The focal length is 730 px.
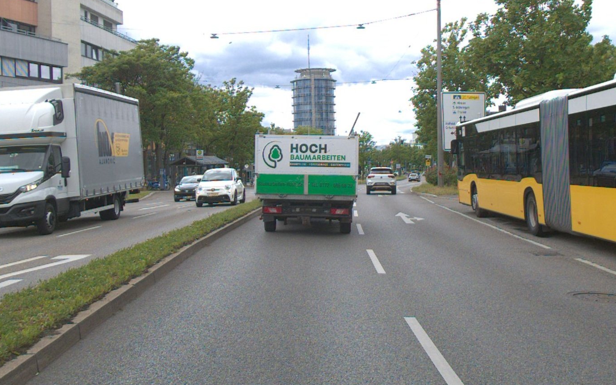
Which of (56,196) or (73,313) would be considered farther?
(56,196)

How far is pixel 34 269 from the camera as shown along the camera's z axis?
10.9 metres

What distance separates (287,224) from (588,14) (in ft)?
49.2

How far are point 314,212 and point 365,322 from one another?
8122mm

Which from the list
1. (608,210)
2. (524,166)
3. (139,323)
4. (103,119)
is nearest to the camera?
(139,323)

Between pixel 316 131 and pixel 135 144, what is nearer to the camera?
pixel 316 131

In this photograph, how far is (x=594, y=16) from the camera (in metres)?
25.1

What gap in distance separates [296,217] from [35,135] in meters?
7.69

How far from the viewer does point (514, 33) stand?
2650cm

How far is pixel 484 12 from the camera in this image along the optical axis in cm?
2715

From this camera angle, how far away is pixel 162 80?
60.5 metres

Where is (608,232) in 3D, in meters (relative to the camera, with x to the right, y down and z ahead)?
(5.10, 0.64, 12.45)

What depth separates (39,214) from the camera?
17365mm

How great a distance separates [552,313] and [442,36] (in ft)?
129

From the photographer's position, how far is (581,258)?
488 inches

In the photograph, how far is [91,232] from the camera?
1773cm

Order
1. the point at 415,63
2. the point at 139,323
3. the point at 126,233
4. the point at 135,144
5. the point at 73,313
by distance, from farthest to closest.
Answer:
the point at 415,63, the point at 135,144, the point at 126,233, the point at 139,323, the point at 73,313

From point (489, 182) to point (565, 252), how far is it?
741 cm

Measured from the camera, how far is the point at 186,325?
6.81 meters

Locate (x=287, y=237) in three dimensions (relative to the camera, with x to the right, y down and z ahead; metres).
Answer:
(-0.45, 0.91, 15.50)

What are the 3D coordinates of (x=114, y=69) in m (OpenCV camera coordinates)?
(-15.18, -9.17, 56.36)

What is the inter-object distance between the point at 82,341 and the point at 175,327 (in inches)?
40.1

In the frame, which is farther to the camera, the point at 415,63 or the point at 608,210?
the point at 415,63
